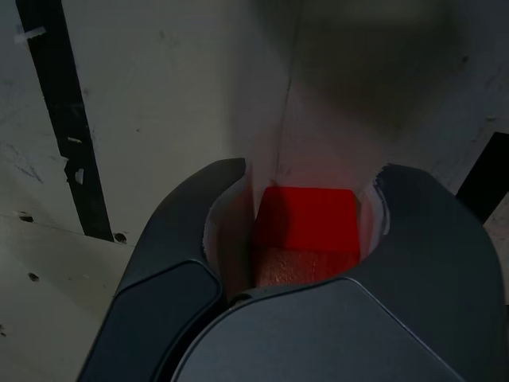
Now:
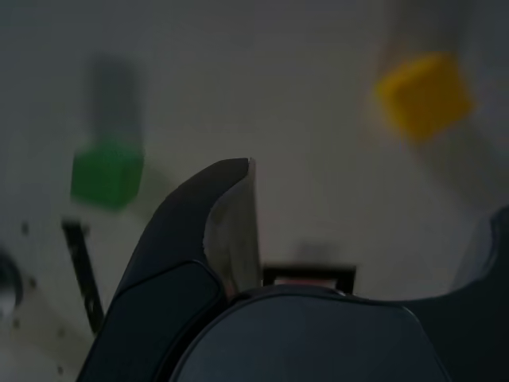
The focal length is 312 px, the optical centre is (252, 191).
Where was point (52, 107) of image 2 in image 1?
out of view
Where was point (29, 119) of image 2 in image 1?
out of view
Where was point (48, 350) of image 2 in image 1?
[14, 247]
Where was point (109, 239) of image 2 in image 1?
[130, 15]
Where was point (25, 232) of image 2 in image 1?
out of view
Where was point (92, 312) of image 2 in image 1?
[87, 195]
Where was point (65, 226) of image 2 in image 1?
out of view
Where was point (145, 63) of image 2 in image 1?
out of view
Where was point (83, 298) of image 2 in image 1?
[69, 163]
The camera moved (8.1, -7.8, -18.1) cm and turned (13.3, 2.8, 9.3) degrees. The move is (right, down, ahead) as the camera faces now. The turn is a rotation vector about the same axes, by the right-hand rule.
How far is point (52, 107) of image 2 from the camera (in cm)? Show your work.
Same point in image 1: out of view, so can't triangulate
Depth ≈ 25.9 cm
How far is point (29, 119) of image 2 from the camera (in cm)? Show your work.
Same point in image 1: out of view, so can't triangulate
Depth ≈ 26.5 cm
